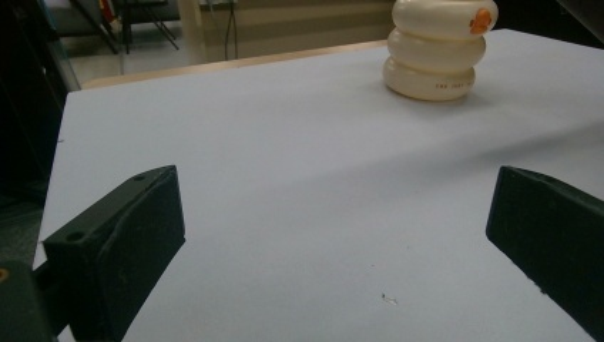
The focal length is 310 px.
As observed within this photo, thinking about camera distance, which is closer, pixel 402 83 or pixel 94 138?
pixel 94 138

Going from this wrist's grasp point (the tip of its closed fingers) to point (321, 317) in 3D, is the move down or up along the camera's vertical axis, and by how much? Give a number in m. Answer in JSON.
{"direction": "down", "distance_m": 0.068}

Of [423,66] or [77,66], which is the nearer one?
[423,66]

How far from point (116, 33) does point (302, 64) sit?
3860 millimetres

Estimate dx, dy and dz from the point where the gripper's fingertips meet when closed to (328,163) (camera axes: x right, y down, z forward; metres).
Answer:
(0.012, -0.008, 0.140)

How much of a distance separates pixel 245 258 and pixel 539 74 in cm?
48.2

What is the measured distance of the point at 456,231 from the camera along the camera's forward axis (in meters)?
0.19

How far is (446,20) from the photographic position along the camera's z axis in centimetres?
29.1

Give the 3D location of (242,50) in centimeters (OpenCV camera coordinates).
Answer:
(-30.3, -61.9, 158.4)

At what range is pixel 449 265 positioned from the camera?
6.80 inches

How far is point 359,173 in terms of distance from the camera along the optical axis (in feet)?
0.79

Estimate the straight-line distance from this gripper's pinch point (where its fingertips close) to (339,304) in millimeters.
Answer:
77

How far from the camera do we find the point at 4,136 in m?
1.11

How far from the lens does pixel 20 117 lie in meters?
1.15

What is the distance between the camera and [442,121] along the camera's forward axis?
1.026 feet

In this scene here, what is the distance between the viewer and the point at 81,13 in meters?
2.92

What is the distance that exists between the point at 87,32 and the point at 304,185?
142.74 inches

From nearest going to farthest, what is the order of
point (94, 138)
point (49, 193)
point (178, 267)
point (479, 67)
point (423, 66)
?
point (178, 267), point (49, 193), point (94, 138), point (423, 66), point (479, 67)

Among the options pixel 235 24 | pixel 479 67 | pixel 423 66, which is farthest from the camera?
pixel 235 24

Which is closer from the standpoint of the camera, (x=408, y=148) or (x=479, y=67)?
(x=408, y=148)

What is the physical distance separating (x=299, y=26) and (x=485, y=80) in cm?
141.8

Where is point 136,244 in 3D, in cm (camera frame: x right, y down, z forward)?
(-3.7, 1.6, 6.8)

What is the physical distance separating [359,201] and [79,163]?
0.739 feet

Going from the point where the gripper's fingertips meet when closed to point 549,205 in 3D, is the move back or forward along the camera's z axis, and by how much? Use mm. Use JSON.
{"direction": "back", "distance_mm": 37}

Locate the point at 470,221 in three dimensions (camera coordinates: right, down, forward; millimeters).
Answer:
(110, 33, 201)

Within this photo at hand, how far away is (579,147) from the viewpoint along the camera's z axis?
27.8cm

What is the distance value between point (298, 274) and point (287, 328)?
3.0 centimetres
